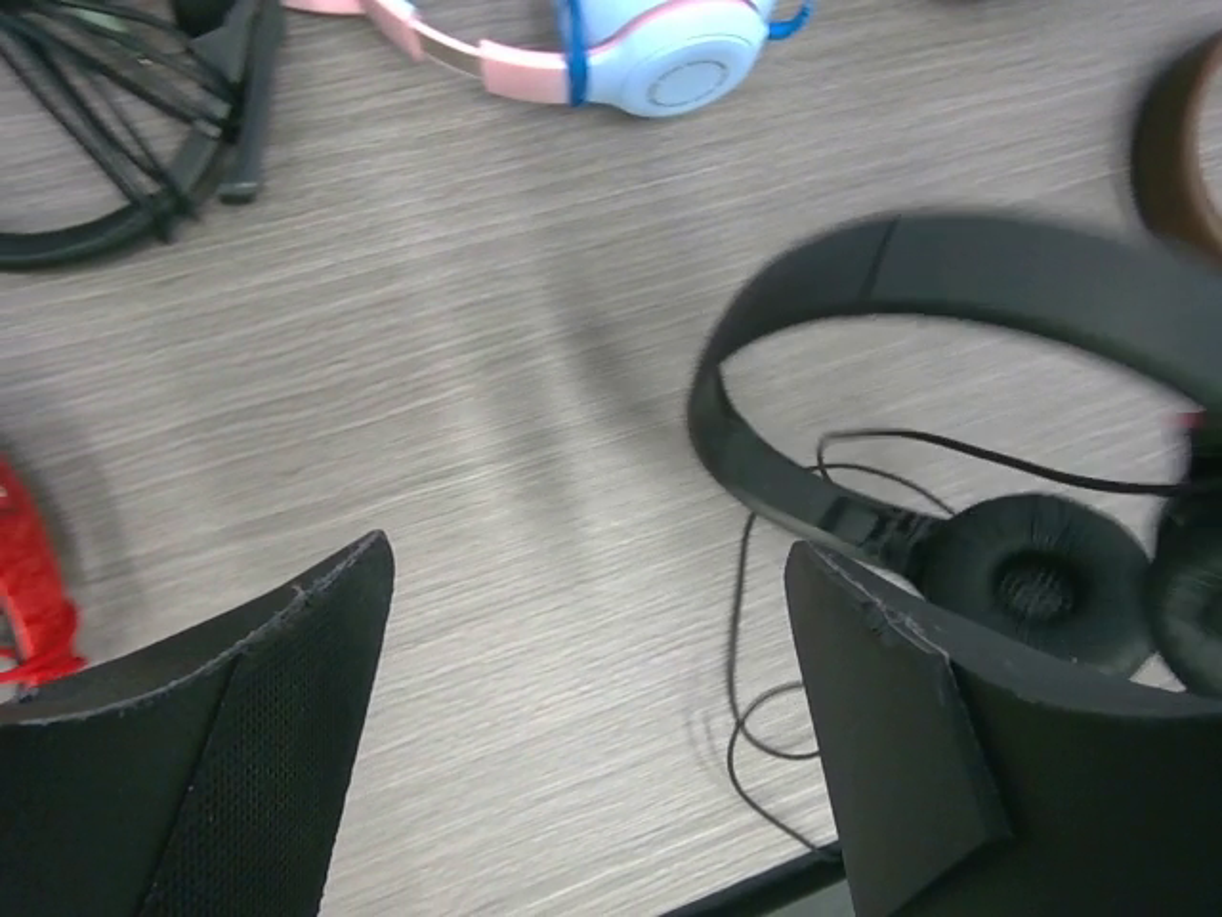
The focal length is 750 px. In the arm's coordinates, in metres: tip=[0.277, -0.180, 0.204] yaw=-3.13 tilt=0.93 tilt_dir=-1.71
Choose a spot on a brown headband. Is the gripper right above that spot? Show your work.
Brown headband: at (1169, 180)
Going straight down, the gripper lands at: (515, 518)
Offset right in the image: about 0.330 m
Offset up in the image: about 0.172 m
Image right, in the arm's axes = (cos(yaw), sin(yaw)) = (cos(-3.13), sin(-3.13)) = (-1.000, -0.012)
Image up, in the arm's axes = (-sin(yaw), cos(yaw)) = (0.012, -1.000)
Move = offset right * image right + offset up * image up = 0.330 * (-1.000, -0.012) + 0.172 * (0.012, -1.000) = (-0.328, -0.176) m
New position = tip + move = (0.277, -0.180) + (-0.328, -0.176) = (-0.051, -0.356) m
Length of the move = sqrt((-0.328)^2 + (-0.176)^2) = 0.372 m
Lined up (within 0.02 m)? 0.372 >= 0.02, so no
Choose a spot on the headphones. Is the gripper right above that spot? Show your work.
Headphones: at (646, 58)
Going straight down, the gripper lands at: (515, 518)
Offset right in the image: about 0.043 m
Offset up in the image: about 0.179 m
Image right, in the arm's axes = (cos(yaw), sin(yaw)) = (cos(-3.13), sin(-3.13)) = (-1.000, -0.012)
Image up, in the arm's axes = (-sin(yaw), cos(yaw)) = (0.012, -1.000)
Move = offset right * image right + offset up * image up = 0.043 * (-1.000, -0.012) + 0.179 * (0.012, -1.000) = (-0.041, -0.180) m
New position = tip + move = (0.277, -0.180) + (-0.041, -0.180) = (0.236, -0.360) m
Length of the move = sqrt((-0.041)^2 + (-0.180)^2) = 0.185 m
Lined up (within 0.02 m)? 0.185 >= 0.02, so no
